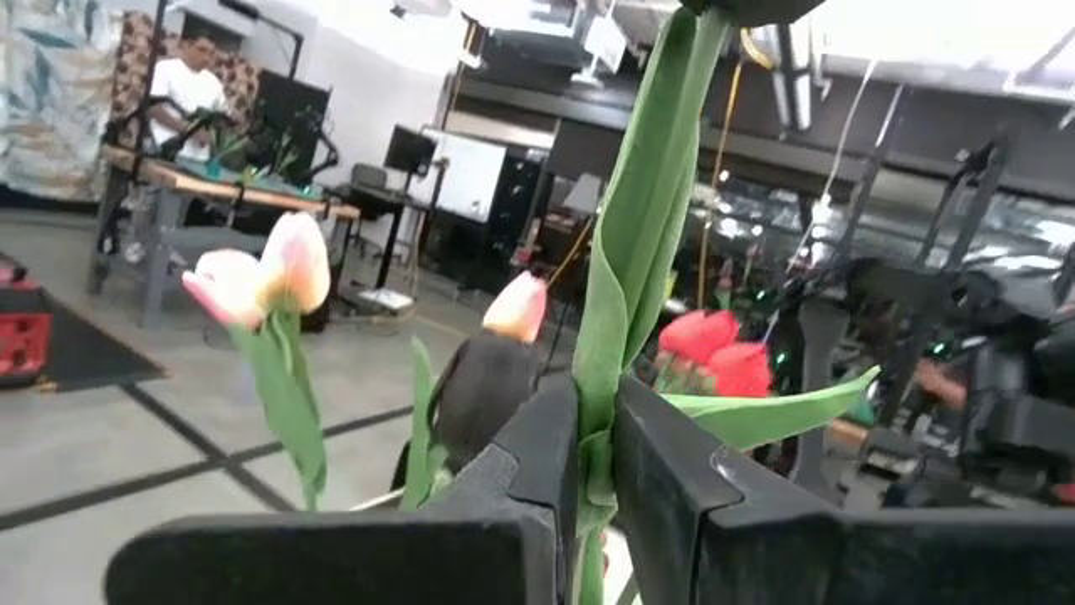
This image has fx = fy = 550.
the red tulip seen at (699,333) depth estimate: 425 millimeters.
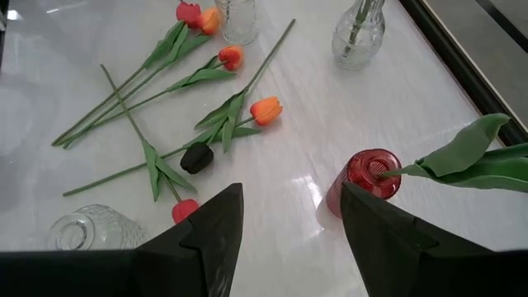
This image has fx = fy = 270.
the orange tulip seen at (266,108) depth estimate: 374 millimeters.
